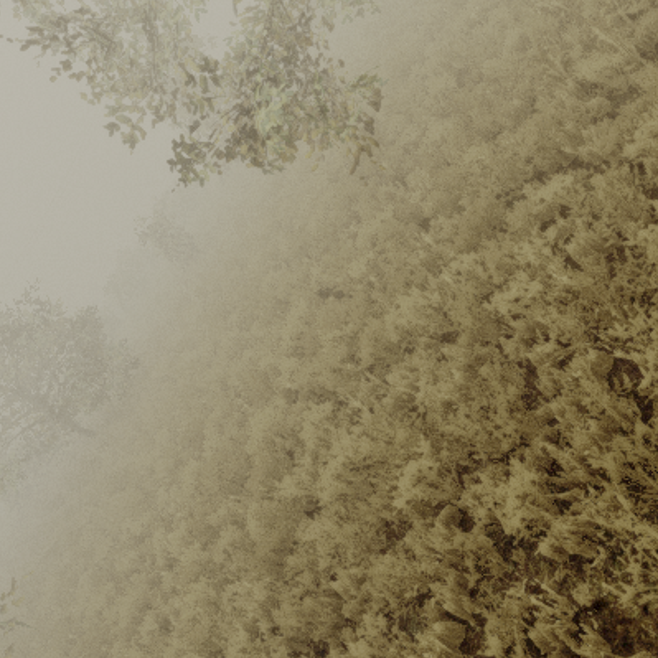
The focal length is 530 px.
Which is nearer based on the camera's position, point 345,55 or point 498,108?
point 498,108

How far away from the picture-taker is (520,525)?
13.4 feet

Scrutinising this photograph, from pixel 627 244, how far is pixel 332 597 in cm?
442

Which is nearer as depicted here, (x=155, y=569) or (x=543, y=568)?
(x=543, y=568)

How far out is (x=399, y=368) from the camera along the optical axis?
261 inches

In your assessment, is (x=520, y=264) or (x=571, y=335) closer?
(x=571, y=335)

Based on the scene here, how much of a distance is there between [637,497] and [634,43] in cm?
460

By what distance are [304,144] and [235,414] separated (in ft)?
30.2

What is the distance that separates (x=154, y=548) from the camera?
10.0 meters

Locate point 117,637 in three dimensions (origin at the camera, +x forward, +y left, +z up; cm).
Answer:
(921, 358, -508)

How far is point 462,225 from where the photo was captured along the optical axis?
6.32 meters

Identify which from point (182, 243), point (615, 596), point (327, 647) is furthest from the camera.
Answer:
point (182, 243)

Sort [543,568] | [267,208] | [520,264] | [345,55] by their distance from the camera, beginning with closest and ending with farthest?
[543,568] < [520,264] < [267,208] < [345,55]

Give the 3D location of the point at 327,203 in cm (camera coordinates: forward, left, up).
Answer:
(1141, 6, 280)

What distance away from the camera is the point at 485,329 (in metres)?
5.57

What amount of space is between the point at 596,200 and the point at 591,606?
11.5ft

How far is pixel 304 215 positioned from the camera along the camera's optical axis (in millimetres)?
12928

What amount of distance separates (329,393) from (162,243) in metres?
16.8

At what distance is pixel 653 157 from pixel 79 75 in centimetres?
714

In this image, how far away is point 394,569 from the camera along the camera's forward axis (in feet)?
16.3

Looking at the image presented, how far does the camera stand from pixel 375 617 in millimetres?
5253

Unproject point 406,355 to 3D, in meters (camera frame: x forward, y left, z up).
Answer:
(6.46, -0.88, -0.27)

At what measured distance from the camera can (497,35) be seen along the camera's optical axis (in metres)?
8.39
